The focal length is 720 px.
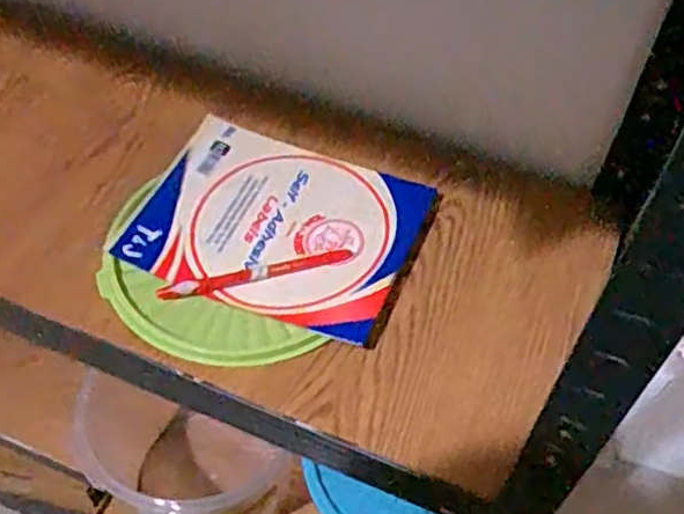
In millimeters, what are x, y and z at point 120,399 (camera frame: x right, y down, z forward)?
(-259, 168, 857)

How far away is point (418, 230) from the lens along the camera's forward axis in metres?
0.594

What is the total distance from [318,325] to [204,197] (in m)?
0.157

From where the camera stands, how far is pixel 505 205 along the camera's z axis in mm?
627

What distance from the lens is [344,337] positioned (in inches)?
20.73

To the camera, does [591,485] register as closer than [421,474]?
No

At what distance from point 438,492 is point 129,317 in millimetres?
256

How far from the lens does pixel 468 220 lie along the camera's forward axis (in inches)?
24.14

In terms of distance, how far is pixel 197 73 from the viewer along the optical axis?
0.748m

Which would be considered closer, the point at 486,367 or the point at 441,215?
the point at 486,367

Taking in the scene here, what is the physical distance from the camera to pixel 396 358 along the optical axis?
1.724 ft

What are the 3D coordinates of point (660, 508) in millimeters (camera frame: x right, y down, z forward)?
(243, 192, 535)

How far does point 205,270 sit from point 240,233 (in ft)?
0.140

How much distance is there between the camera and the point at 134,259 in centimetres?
56.8

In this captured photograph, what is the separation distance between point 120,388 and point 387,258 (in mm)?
437

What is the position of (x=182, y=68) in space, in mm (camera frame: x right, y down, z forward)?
(-159, -188, 740)

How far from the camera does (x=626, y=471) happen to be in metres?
0.558

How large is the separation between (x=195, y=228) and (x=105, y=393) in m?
0.353

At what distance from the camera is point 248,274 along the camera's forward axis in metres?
0.559

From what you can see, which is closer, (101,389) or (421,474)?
(421,474)

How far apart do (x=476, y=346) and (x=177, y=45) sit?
0.427 meters

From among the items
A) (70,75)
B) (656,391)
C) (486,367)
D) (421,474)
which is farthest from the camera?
(70,75)

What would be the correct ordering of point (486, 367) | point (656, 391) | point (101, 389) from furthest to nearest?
1. point (101, 389)
2. point (656, 391)
3. point (486, 367)
